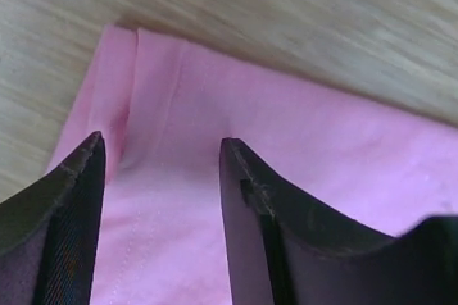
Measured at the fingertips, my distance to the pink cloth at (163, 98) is two centimetres.
